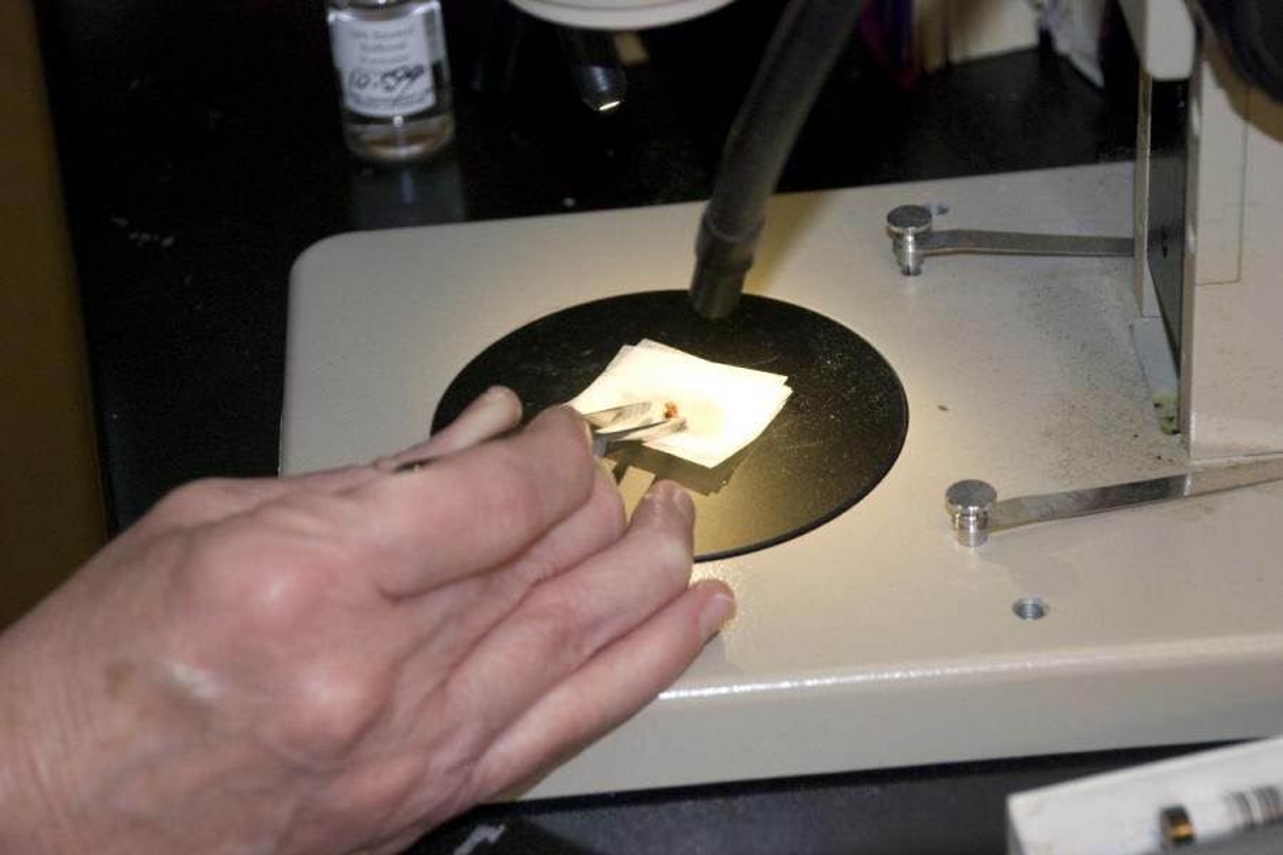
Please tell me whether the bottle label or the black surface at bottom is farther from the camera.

The bottle label.

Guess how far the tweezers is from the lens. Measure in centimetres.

55.2 cm.

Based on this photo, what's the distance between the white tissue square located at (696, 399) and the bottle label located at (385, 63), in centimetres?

17.0 cm.

